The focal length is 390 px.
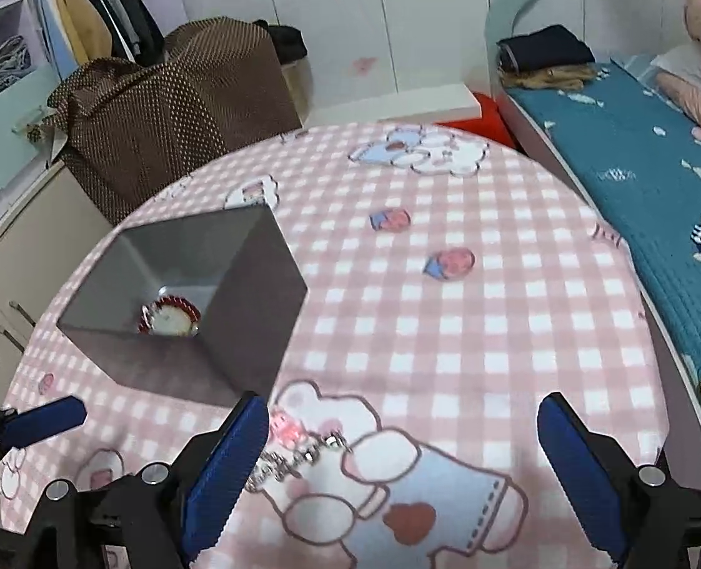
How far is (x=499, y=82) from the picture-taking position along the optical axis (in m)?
1.179

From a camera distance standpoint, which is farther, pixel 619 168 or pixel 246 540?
pixel 619 168

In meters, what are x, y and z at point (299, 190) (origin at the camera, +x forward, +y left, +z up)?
(0.350, 0.048, 0.087)

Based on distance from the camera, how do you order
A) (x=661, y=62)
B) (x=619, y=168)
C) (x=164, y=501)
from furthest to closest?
(x=661, y=62) > (x=619, y=168) > (x=164, y=501)

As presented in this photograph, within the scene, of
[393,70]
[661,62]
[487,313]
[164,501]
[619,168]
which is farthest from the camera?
[393,70]

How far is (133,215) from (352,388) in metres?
0.407

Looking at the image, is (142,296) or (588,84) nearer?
(142,296)

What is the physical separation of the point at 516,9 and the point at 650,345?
1457 millimetres

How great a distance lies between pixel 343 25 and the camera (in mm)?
1214

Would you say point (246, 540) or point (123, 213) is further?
point (123, 213)

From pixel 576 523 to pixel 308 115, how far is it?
1560 mm

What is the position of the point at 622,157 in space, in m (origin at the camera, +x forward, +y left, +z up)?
(0.714, -0.635, 0.314)

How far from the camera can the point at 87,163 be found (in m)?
0.843

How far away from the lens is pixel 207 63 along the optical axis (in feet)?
2.459

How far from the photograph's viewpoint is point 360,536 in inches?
5.42

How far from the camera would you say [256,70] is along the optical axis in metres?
0.925

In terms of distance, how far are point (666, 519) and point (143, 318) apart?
0.319 m

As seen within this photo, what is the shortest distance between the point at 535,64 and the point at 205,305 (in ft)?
4.107

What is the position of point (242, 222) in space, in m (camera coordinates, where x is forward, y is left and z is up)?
(0.224, 0.065, 0.037)

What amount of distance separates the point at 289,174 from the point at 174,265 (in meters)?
0.160

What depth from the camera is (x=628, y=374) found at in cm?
14.7

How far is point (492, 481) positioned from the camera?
13.8cm

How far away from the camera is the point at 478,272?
0.727 feet
